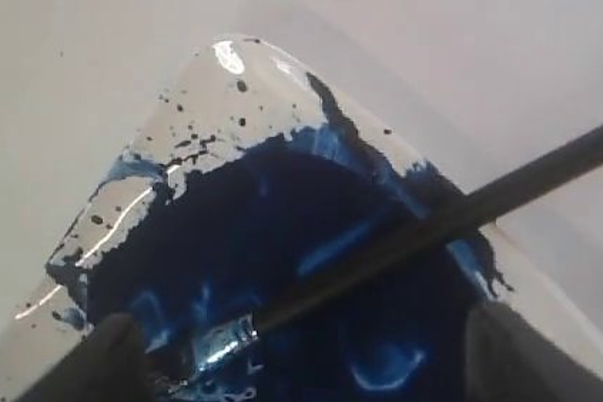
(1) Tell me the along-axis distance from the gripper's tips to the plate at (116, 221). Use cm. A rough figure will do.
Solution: 20 centimetres.
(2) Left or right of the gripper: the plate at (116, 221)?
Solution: Left.
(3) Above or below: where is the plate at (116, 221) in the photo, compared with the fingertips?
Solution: Above.
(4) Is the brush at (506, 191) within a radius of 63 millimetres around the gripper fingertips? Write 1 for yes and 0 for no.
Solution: 0
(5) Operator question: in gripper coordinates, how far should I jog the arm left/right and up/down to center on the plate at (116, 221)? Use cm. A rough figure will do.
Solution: Left by 8 centimetres / down by 6 centimetres.
